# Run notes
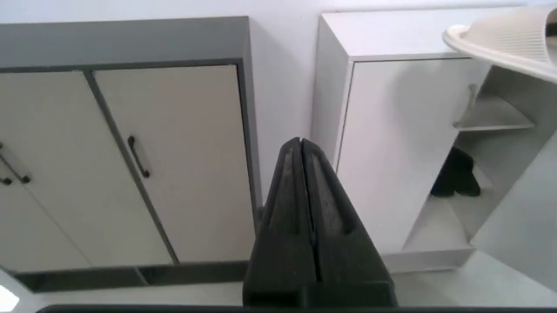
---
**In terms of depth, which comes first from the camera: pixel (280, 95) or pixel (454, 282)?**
Pixel (280, 95)

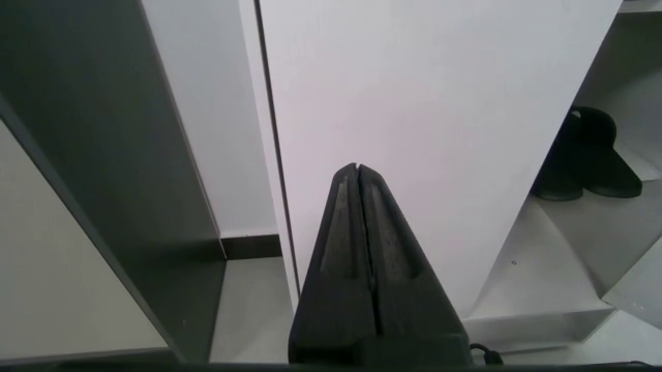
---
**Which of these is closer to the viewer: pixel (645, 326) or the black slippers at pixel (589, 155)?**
The black slippers at pixel (589, 155)

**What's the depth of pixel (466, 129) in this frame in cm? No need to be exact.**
27cm

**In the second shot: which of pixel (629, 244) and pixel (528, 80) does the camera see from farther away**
Pixel (629, 244)

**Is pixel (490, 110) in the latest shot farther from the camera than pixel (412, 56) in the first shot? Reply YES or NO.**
NO

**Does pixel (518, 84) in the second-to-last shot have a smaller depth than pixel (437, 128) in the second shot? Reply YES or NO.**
NO

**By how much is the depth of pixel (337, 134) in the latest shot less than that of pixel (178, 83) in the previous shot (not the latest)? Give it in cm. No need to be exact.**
21cm

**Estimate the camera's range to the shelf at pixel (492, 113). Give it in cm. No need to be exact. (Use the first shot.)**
69cm

